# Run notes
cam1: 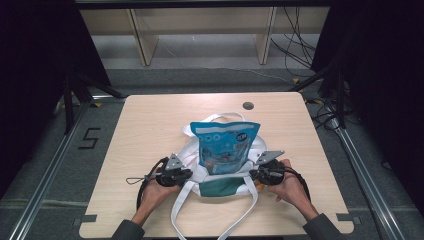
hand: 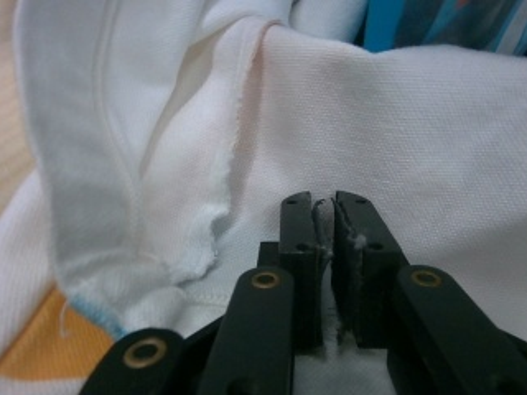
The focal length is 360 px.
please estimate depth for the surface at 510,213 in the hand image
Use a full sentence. The camera sees the surface at 510,213 in the hand image at a depth of 91 millimetres.
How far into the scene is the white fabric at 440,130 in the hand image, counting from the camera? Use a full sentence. The z-distance from the camera to the white fabric at 440,130 in the hand image is 101 millimetres.
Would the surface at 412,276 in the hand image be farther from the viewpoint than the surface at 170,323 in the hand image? No
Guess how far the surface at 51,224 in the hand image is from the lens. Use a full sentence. The surface at 51,224 in the hand image has a depth from the camera of 99 millimetres.
